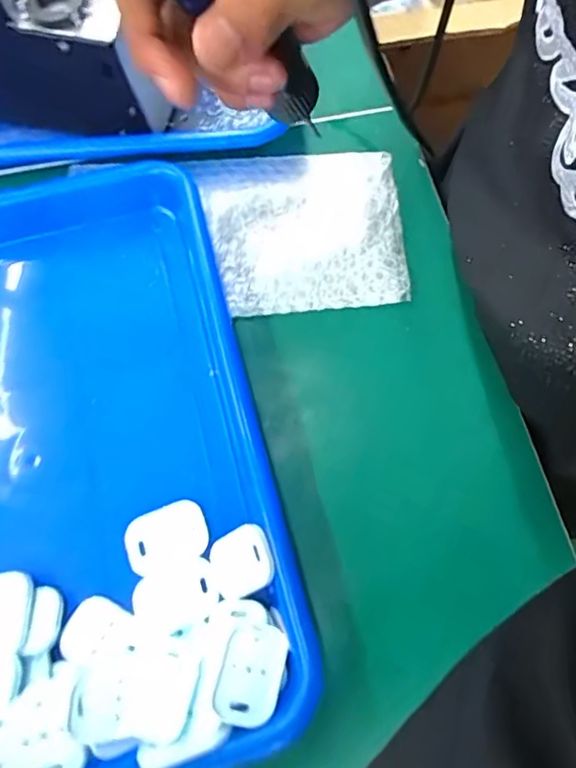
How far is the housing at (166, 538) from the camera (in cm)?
26.5
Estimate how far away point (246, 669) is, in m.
0.225
